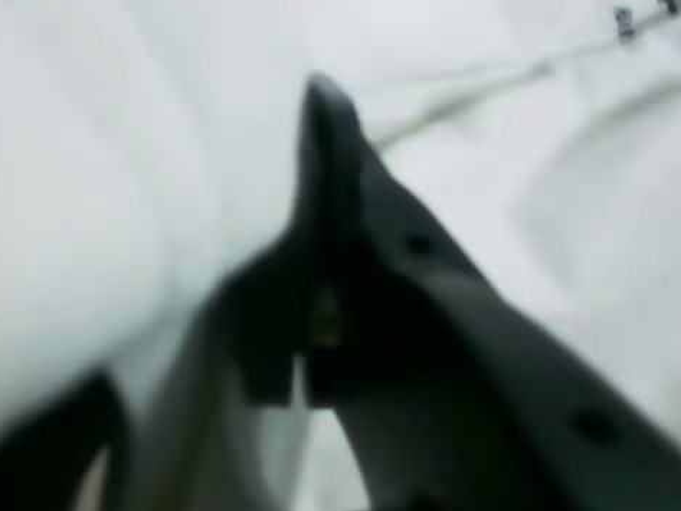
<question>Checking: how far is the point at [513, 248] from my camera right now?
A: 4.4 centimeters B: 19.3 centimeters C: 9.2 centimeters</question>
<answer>B: 19.3 centimeters</answer>
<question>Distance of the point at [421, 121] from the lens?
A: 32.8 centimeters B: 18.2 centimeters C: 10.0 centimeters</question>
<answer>B: 18.2 centimeters</answer>
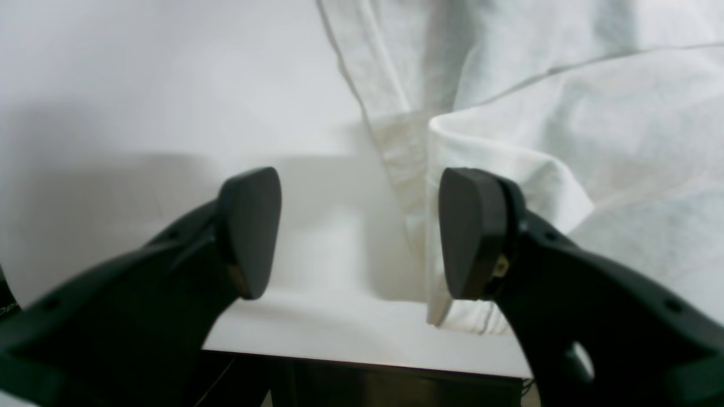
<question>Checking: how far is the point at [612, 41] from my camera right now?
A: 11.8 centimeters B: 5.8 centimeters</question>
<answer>A: 11.8 centimeters</answer>
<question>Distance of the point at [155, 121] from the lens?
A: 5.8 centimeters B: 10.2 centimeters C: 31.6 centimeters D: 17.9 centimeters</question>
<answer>D: 17.9 centimeters</answer>
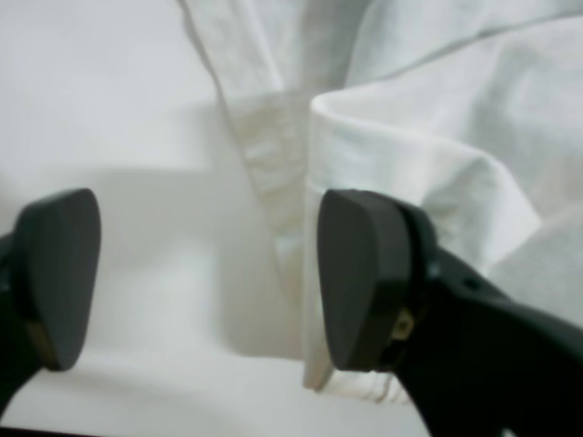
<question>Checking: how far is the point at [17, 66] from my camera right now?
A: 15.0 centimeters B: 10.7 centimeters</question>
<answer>A: 15.0 centimeters</answer>
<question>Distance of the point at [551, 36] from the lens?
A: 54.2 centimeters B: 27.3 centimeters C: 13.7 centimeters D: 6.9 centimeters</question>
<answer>C: 13.7 centimeters</answer>
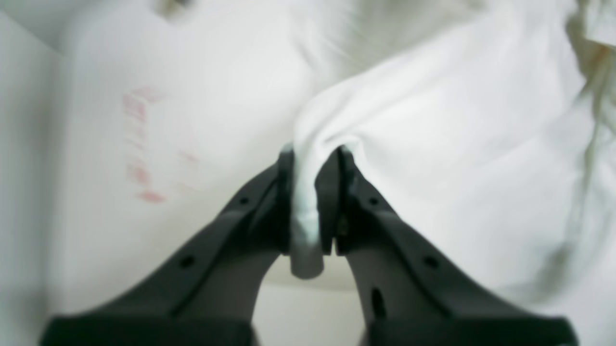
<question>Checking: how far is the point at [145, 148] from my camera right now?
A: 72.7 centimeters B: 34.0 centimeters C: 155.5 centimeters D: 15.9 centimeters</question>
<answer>B: 34.0 centimeters</answer>
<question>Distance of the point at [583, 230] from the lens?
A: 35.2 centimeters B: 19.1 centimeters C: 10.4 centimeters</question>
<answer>B: 19.1 centimeters</answer>
